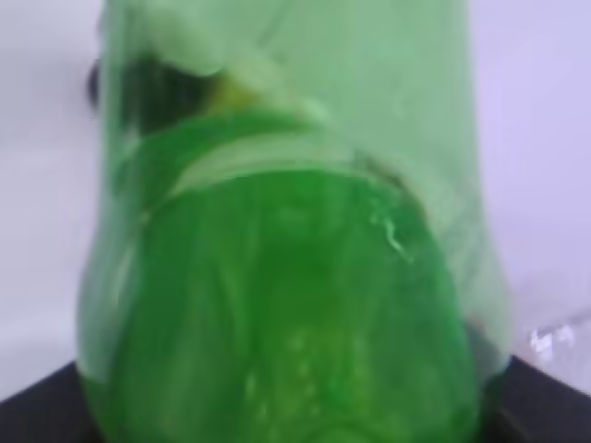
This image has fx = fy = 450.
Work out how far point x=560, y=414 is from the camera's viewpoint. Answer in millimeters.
It's roughly 59 millimeters from the lens.
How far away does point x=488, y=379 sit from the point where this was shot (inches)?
Around 2.8 inches.
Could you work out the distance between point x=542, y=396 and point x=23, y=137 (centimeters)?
Roughly 36.3 centimeters.
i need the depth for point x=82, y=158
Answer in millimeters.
Maybe 348 millimeters.
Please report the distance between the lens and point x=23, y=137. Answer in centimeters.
Maybe 33.2 centimeters.
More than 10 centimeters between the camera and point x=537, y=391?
no
